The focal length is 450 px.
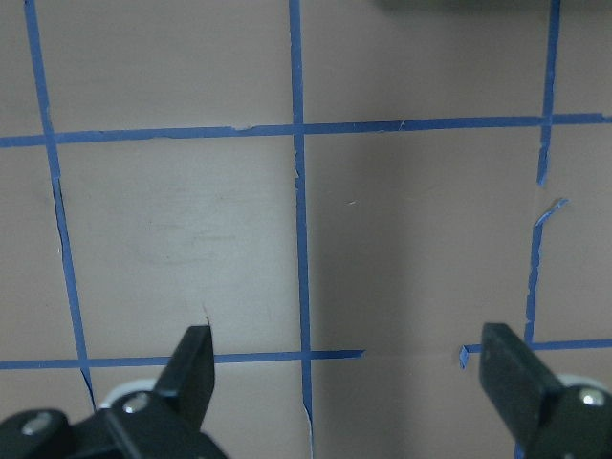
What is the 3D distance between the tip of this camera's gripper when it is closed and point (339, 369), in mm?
342

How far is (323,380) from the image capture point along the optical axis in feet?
1.587

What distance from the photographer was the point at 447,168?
0.435m

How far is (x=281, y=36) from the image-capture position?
1.332 ft

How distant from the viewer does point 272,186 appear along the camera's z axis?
17.14 inches

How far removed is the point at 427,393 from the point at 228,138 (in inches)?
13.51

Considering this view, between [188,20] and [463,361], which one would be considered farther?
[463,361]

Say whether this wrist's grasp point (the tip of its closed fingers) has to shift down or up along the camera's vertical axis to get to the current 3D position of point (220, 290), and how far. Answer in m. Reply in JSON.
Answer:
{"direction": "down", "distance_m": 0.025}

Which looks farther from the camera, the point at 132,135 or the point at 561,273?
the point at 561,273

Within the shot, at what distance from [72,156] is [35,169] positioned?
39mm

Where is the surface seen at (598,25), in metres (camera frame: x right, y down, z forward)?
(0.260, -0.186, 0.407)

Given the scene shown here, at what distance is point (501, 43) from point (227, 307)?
1.204 ft

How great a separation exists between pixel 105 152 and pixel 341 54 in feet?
0.791

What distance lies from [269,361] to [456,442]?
23.2 centimetres

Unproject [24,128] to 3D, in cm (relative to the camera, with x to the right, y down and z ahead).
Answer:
(-27.3, -9.4, 42.0)

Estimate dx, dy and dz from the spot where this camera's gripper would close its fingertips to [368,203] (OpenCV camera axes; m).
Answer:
(0.043, -0.063, 0.282)

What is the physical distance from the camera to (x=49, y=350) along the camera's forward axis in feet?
1.546

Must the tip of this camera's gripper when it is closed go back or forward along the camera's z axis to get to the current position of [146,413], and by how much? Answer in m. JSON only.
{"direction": "back", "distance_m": 0.063}

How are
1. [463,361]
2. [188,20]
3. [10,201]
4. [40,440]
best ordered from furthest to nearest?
1. [463,361]
2. [10,201]
3. [188,20]
4. [40,440]

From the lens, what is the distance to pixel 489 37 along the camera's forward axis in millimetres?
408

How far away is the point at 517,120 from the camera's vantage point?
1.395 ft

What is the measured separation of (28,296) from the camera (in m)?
0.457

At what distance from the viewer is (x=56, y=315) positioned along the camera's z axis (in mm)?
462

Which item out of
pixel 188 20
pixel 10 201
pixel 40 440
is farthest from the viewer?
pixel 10 201

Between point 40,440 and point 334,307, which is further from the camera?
point 334,307

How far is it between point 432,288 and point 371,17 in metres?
0.268

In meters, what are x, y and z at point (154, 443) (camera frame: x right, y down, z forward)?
(-0.029, 0.039, 0.082)
